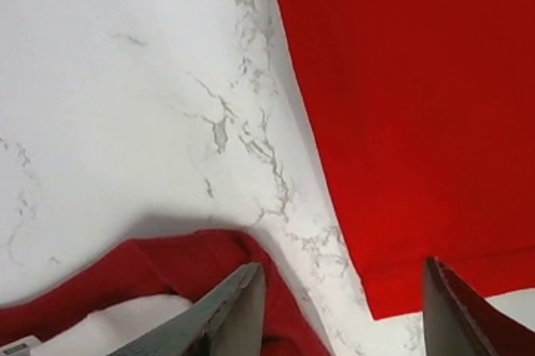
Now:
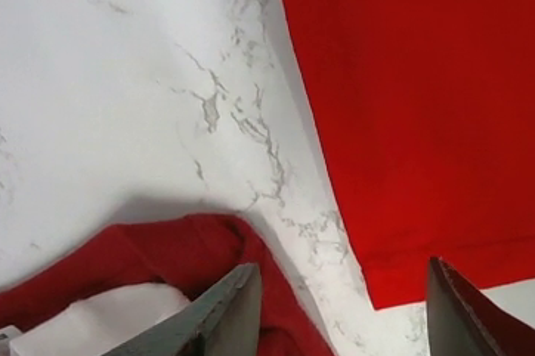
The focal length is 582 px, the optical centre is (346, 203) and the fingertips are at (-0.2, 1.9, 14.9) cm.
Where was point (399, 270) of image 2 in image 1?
[396, 280]
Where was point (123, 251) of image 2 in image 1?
[137, 264]
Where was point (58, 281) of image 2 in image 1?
[76, 293]
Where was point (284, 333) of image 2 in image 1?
[288, 341]
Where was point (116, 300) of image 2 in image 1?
[131, 311]
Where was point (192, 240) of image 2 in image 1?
[202, 253]
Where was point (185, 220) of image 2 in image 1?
[195, 235]
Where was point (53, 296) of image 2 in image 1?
[71, 307]
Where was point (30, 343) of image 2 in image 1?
[49, 352]
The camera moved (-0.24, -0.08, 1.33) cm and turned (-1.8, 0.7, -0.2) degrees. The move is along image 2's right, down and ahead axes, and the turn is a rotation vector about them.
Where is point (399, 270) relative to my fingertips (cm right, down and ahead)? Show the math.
Same point in image 1: (396, 280)
Lens distortion: small, but the point shifts too little to triangulate reliably
Depth ≈ 20.1 cm
Right of the camera = (x - centre x) · depth / focal length = (399 - 346) · 20.1 / 582 = 1.8 cm
Down from the camera = (y - centre y) · depth / focal length = (270 - 203) · 20.1 / 582 = 2.3 cm
From the fingertips = (right, down, depth) - fingertips = (1.8, 2.3, 20.1) - (-0.2, 1.9, 14.9) = (2.0, 0.4, 5.2) cm
Would closing now pinch that exact spot? no
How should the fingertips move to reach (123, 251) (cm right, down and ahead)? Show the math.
Same point in image 1: (137, 264)
Lens distortion: small
Without the rotation = (137, 264) rotated by (1.8, -0.7, 0.2) degrees = (129, 245)
Shift in x = 129 - 123 = 6 px, too small to triangulate
Depth ≈ 19.4 cm
Right of the camera = (x - centre x) · depth / focal length = (123 - 346) · 19.4 / 582 = -7.4 cm
Down from the camera = (y - centre y) · depth / focal length = (251 - 203) · 19.4 / 582 = 1.6 cm
From the fingertips = (right, down, depth) - fingertips = (-7.4, 1.6, 19.4) - (-0.2, 1.9, 14.9) = (-7.2, -0.3, 4.5) cm
Would closing now pinch that exact spot? no
